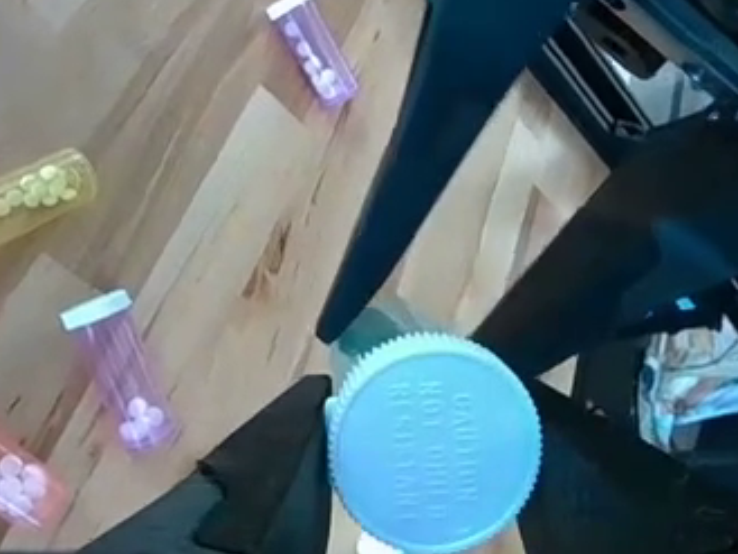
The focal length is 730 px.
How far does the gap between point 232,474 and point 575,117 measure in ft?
1.874

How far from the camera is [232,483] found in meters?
0.070

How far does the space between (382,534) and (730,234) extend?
89mm

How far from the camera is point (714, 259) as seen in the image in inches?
5.37

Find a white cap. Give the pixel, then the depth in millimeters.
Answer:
(434, 445), 88 millimeters

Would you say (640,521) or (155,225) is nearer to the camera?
(640,521)

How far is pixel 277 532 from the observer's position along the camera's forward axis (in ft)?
0.208

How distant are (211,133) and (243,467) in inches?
11.90

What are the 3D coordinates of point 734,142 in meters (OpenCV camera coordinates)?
(0.066, -0.024, 0.131)

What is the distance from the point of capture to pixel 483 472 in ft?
0.292

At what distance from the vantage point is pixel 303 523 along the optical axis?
0.255 feet

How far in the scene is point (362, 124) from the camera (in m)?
0.428

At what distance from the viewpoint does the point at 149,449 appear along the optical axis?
305 millimetres

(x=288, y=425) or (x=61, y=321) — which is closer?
(x=288, y=425)

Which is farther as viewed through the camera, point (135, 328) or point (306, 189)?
point (306, 189)

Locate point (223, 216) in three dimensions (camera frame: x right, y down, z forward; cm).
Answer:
(-7.0, -2.9, 35.1)

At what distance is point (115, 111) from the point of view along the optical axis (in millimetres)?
322
